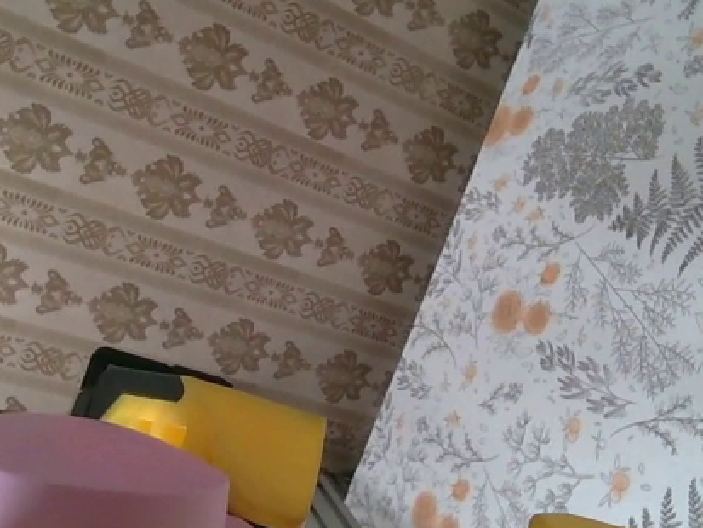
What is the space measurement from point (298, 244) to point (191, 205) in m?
0.129

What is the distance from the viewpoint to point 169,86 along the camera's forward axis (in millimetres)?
674

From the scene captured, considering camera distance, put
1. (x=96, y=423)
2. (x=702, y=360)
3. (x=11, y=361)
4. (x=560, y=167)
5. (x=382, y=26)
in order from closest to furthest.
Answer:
(x=96, y=423) → (x=702, y=360) → (x=560, y=167) → (x=11, y=361) → (x=382, y=26)

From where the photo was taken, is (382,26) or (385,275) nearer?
(382,26)

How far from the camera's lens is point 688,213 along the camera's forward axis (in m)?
0.472

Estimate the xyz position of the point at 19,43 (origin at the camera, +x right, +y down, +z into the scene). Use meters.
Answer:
(-0.313, -0.208, 0.616)

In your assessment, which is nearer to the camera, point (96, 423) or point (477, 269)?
point (96, 423)

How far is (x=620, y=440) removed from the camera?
0.457 meters

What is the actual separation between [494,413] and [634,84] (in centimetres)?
29.7

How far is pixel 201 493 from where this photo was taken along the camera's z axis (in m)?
0.083

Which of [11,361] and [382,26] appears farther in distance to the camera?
[382,26]

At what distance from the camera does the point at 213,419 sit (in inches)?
5.15

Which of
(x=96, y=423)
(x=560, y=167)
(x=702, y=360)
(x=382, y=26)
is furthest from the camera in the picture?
(x=382, y=26)

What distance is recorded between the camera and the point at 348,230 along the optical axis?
2.545 feet

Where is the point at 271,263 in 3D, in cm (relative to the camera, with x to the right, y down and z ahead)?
(-9.1, -0.1, 74.8)

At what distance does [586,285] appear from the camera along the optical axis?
53.3 centimetres

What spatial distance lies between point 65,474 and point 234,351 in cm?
68.4

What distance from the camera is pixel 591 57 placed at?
2.034 feet

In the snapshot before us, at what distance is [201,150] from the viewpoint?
2.289 ft

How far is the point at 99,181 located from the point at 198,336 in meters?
0.196

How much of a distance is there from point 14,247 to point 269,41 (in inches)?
13.21

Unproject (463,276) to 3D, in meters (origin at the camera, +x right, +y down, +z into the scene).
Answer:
(0.114, 0.013, 0.684)

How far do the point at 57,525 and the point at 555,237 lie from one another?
55.5 cm
